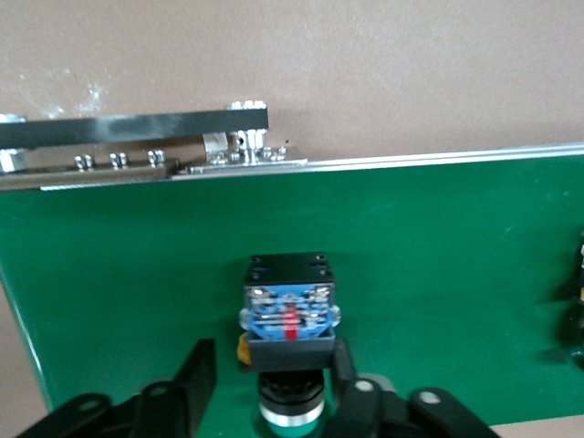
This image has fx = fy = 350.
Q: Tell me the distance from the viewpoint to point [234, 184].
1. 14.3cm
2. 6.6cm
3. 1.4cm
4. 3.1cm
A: 1.
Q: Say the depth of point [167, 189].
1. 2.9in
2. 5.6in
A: 2.
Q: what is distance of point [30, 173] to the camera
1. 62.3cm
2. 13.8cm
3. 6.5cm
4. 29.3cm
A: 2.
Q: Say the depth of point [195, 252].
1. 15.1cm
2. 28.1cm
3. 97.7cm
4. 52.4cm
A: 1.
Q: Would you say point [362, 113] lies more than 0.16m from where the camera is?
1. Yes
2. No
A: 1.
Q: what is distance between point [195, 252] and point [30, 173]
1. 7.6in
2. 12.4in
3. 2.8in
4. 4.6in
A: 3.
